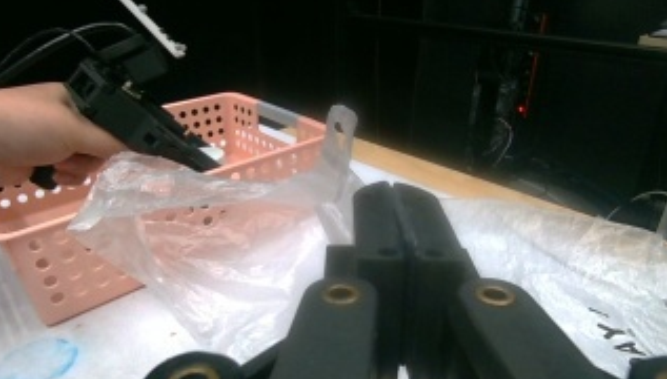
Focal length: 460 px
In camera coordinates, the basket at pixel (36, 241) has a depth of 30 centimetres.
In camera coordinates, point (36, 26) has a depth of 111 centimetres.
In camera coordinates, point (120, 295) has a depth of 36 centimetres.
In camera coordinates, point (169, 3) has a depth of 133 centimetres.
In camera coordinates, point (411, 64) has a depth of 147 centimetres.
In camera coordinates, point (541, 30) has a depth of 193 centimetres.
